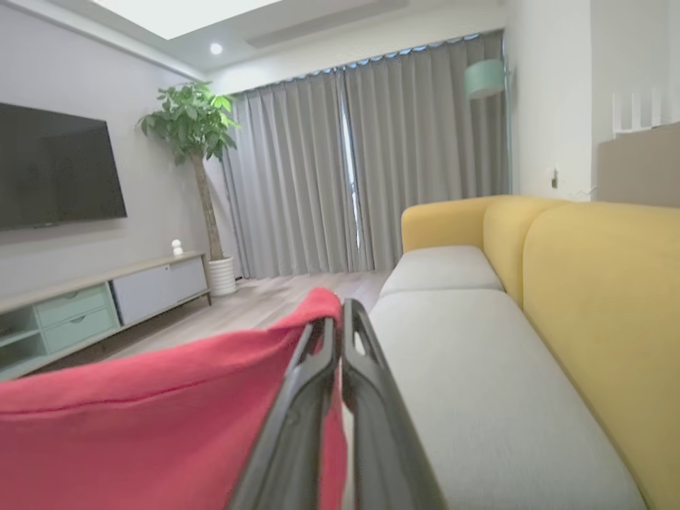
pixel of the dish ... no dish visible
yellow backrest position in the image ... x=661, y=319
